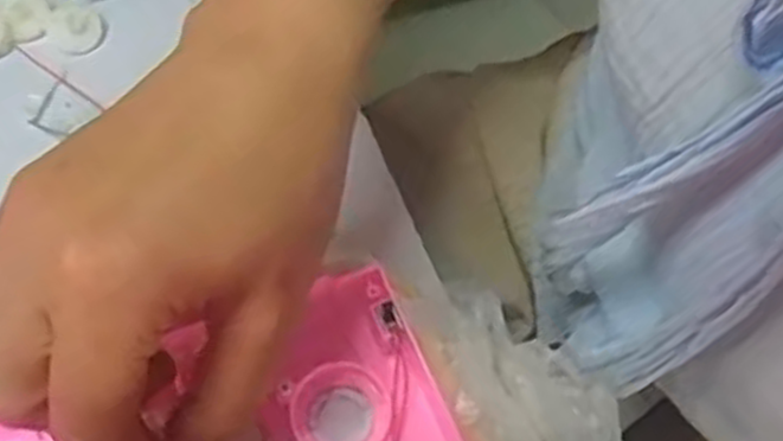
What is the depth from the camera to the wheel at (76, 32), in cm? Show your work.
Opposite edges: (46, 29), (107, 29)
Real span across the line of sight ~ 2.6 cm
Apparent span = 107 - 46 = 61 px
Focal length ~ 940 px
Depth = focal length * real span / apparent span = 940 * 2.6 / 61 = 40.1 cm
